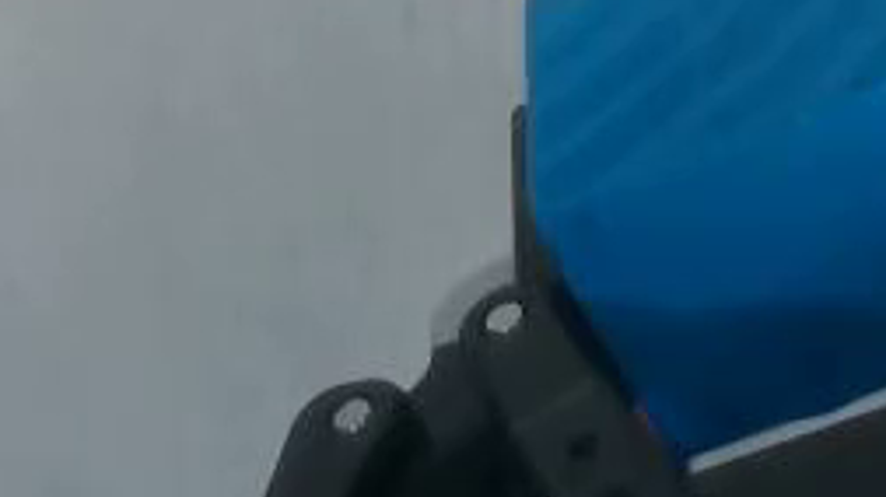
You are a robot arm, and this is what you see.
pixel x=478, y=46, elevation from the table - 0.0 inches
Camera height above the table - 14.2 inches
